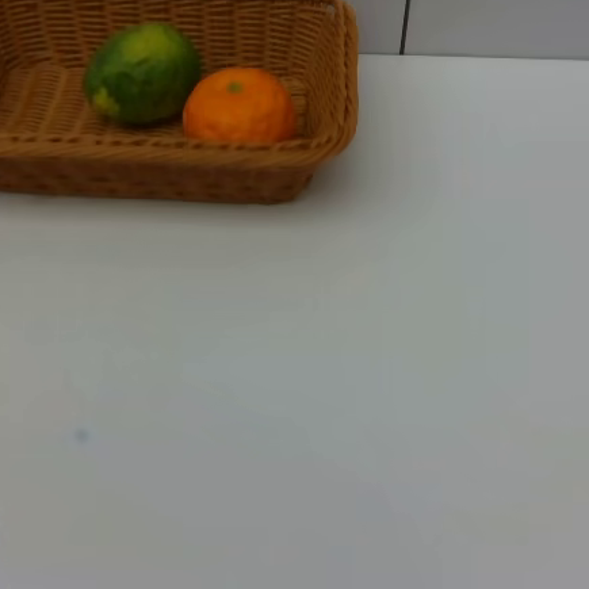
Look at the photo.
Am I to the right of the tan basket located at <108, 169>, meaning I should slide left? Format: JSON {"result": true}
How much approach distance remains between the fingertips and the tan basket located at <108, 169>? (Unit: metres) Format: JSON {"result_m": 0.410}
